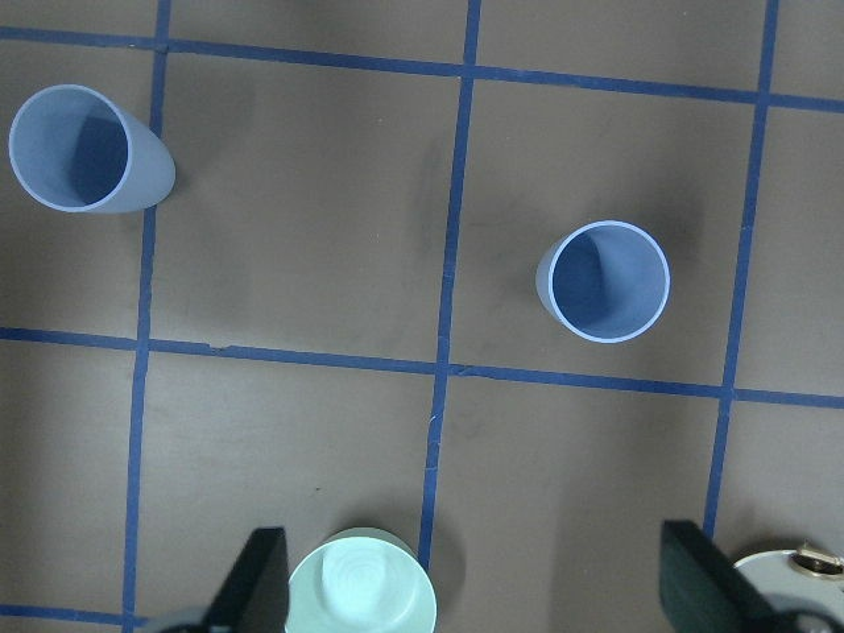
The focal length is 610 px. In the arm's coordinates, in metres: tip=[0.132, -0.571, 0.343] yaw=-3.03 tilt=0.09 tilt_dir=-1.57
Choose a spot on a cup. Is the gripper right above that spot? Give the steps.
Cup: pixel (83, 154)
Spot straight below the gripper: (437, 380)
Error right in the image ≈ -0.257 m
Error up in the image ≈ 0.178 m
Image right, in the arm's axes = (cos(yaw), sin(yaw)) = (cos(-3.03), sin(-3.03)) = (-0.994, -0.111)
Image up, in the arm's axes = (-sin(yaw), cos(yaw)) = (0.111, -0.994)
Move = error right × image right + error up × image up = -0.257 × (-0.994, -0.111) + 0.178 × (0.111, -0.994) = (0.275, -0.148) m
Goal = tip + move = (0.132, -0.571) + (0.275, -0.148) = (0.407, -0.719) m
Length of the move = √(0.275² + (-0.148)²) = 0.312 m
Lined up (within 0.02 m)? 0.312 ≥ 0.02, so no
